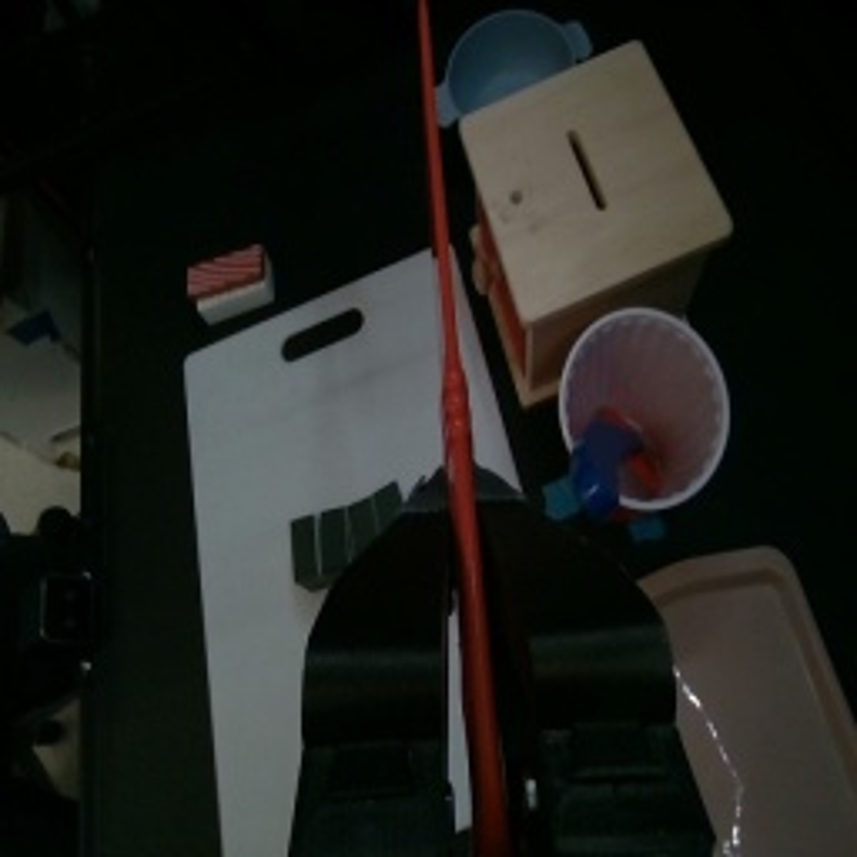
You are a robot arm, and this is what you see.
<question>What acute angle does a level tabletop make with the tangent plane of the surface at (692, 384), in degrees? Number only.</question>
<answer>82</answer>
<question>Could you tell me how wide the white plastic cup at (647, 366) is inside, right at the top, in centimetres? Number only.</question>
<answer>9.0</answer>
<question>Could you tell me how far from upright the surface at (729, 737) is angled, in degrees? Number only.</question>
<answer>88</answer>
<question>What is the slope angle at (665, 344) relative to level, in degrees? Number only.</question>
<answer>82</answer>
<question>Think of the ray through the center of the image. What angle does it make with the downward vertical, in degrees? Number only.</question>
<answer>25</answer>
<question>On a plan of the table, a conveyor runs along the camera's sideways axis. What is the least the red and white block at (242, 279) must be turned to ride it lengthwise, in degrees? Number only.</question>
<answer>9</answer>
